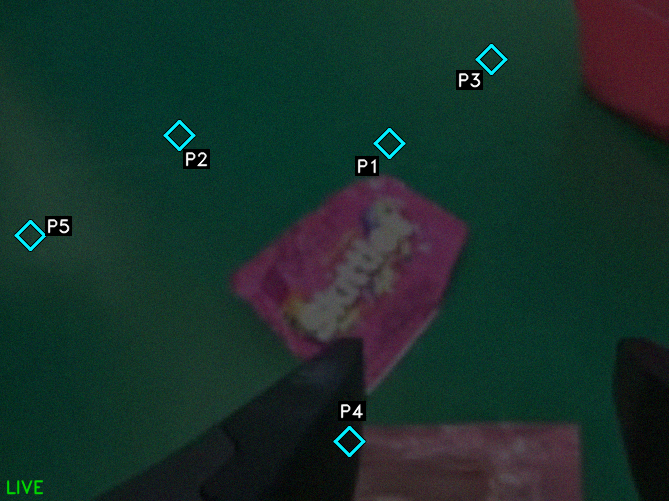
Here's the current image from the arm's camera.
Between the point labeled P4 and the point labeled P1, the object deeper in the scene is the point labeled P1.
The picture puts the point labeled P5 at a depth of 31.9 centimeters.
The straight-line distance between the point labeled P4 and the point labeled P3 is 26.3 centimeters.
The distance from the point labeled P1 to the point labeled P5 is 16.0 centimeters.
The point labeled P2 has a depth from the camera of 33.1 centimeters.
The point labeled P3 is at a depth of 31.6 centimeters.
